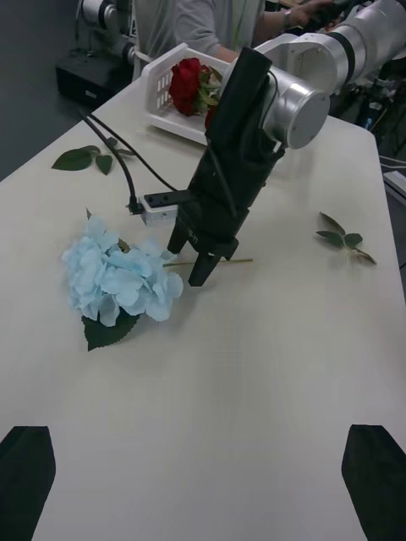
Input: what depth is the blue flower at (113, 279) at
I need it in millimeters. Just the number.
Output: 388
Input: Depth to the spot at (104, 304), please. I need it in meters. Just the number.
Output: 0.402
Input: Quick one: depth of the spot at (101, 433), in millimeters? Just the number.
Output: 348
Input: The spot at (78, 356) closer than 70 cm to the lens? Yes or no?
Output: yes
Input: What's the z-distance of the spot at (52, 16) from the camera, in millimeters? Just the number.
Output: 3066
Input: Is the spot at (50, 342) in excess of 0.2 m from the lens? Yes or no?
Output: yes
